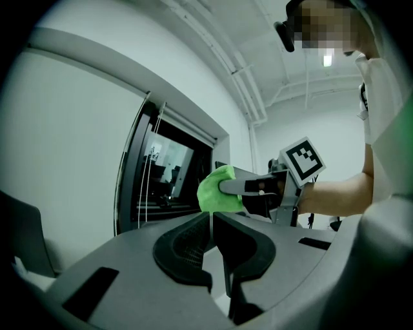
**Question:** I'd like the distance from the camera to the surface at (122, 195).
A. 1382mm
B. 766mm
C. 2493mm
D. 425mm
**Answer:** D

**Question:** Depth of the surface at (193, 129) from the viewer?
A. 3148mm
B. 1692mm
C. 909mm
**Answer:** C

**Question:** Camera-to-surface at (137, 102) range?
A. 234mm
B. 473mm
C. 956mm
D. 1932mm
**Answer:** B

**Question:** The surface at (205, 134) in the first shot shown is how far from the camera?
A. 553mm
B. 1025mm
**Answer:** B

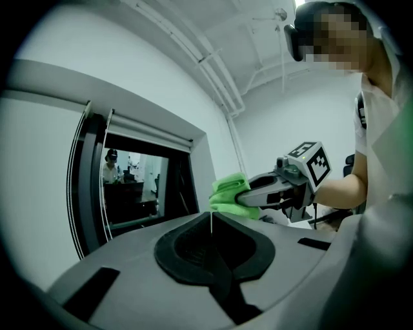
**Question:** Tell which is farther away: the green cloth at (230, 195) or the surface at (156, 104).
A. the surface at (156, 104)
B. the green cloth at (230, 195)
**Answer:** A

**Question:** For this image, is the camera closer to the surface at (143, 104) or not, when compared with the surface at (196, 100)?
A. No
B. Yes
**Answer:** B

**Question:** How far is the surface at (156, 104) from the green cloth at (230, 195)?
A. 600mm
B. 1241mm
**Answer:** A

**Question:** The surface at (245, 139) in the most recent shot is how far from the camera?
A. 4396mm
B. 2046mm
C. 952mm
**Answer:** B

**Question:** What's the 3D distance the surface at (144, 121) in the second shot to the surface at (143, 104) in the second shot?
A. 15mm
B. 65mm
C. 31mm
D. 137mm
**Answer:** D

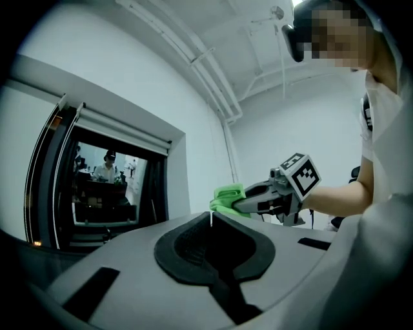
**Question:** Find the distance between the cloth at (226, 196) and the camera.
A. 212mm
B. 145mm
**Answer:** A

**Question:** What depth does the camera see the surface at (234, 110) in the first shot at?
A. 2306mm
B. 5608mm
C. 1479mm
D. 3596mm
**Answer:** C

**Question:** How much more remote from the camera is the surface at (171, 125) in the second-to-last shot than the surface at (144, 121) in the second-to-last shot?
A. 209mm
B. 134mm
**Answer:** B

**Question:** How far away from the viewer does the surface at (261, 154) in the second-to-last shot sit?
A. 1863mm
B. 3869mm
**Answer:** A

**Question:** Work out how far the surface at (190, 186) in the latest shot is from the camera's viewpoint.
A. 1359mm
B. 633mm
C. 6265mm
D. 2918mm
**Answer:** B

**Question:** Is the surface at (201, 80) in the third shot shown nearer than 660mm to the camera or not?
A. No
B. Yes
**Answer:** A

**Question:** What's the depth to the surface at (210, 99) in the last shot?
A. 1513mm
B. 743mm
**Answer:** A

